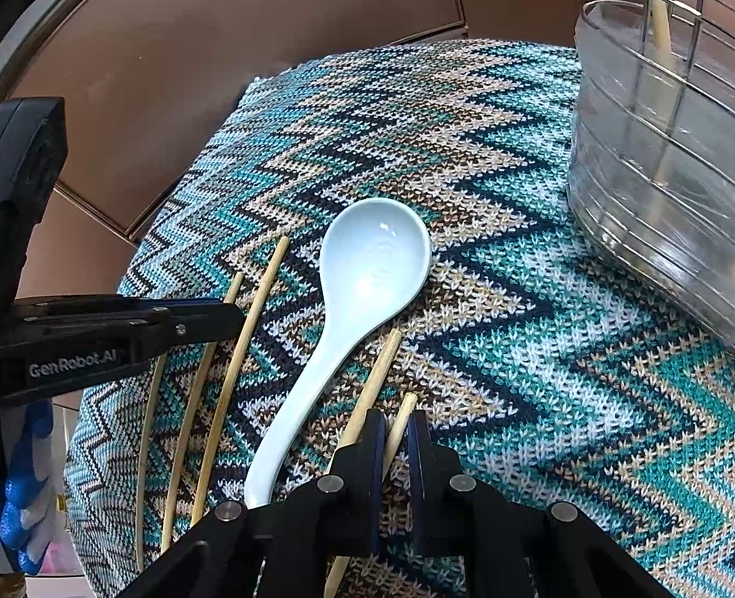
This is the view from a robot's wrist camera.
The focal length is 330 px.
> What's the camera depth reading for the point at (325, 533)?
Approx. 2.3 in
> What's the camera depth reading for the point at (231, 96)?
Approx. 12.7 in
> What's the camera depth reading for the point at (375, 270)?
Approx. 5.3 in
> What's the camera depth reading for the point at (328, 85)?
Approx. 9.8 in
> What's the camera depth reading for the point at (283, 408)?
Approx. 4.9 in
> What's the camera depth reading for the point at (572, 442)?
Approx. 3.6 in
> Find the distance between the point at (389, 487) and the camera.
Approx. 4.3 in
